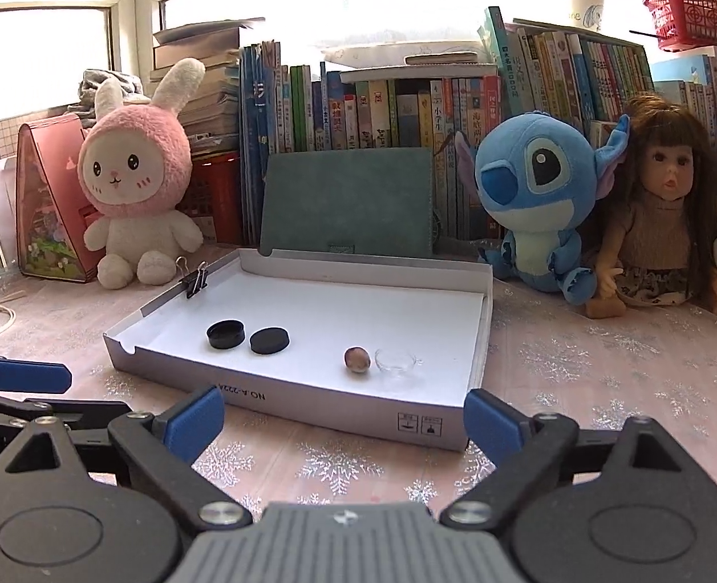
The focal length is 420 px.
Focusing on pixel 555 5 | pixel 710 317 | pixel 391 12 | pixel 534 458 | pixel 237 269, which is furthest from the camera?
pixel 391 12

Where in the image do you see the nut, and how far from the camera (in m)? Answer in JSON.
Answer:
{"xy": [357, 359], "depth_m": 0.311}

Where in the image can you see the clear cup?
[396, 362]

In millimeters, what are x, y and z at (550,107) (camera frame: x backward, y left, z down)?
(-490, -258, -245)

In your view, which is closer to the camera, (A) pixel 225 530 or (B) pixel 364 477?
(A) pixel 225 530

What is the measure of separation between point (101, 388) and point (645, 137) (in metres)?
0.553

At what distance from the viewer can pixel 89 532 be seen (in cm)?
4.4

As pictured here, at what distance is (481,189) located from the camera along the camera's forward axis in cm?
42.2

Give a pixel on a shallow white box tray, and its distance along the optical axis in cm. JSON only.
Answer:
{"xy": [330, 407], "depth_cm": 25.4}

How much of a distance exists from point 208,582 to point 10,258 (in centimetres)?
77.8

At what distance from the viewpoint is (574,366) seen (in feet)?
1.005

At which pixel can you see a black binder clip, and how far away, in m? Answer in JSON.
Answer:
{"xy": [194, 282], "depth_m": 0.423}

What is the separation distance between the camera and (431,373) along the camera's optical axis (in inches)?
12.21

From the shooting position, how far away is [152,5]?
70.2 centimetres

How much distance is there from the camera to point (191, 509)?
0.056 m

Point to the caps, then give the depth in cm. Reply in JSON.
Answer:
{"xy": [226, 334], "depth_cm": 35.8}

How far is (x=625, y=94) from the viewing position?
0.447 meters

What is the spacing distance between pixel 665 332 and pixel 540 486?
373mm

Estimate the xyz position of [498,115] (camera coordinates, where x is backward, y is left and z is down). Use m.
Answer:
(-0.458, -0.168, -0.209)

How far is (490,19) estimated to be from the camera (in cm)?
45.1

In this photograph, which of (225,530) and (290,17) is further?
(290,17)

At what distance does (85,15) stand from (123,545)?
1.007m
